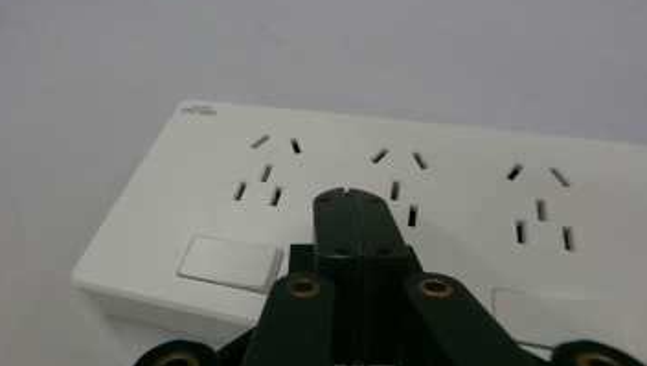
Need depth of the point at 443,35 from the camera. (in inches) 8.9 inches.
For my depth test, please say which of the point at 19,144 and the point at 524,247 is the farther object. The point at 19,144 is more distant.
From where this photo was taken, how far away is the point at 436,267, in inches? The camera is 4.4 inches from the point at 436,267.
